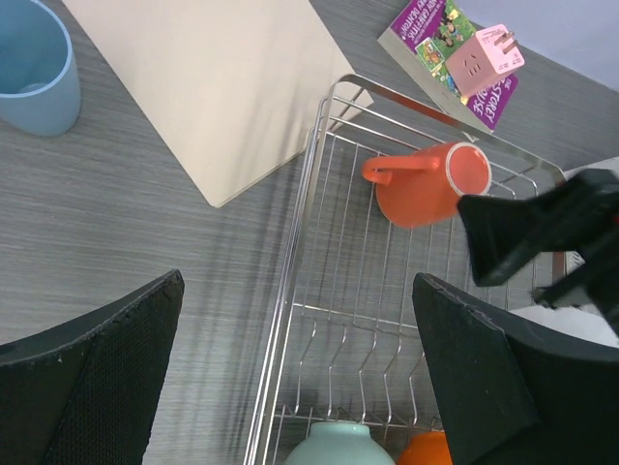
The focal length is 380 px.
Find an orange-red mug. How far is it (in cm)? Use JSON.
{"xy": [422, 184], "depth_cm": 37.1}
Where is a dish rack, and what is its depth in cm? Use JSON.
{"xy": [344, 358], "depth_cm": 42.3}
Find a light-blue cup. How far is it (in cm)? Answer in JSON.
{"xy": [26, 50], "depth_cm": 29.9}
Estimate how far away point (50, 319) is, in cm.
32.4
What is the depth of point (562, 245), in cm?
21.4
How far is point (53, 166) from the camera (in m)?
0.341
